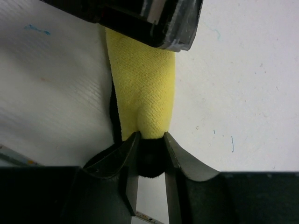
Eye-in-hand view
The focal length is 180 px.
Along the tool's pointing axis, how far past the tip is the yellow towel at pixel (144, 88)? 23 mm
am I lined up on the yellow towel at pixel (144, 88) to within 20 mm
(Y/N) N
